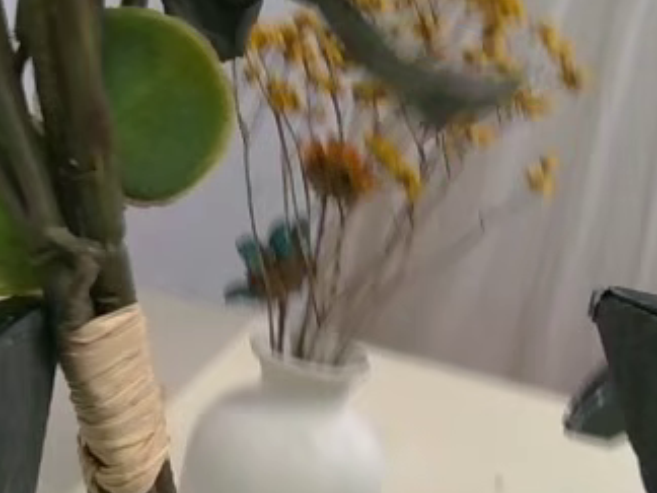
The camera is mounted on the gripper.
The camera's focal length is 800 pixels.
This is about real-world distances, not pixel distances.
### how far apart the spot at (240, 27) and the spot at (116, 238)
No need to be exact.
The distance is about 5 cm.

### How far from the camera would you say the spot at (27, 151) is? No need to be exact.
Approximately 10 cm.

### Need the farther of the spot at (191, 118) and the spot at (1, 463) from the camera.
The spot at (191, 118) is the more distant one.

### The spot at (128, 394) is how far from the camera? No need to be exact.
Roughly 11 cm from the viewpoint.

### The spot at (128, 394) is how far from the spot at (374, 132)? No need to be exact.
Around 23 cm, point to point.

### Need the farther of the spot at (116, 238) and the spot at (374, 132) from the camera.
The spot at (374, 132) is the more distant one.

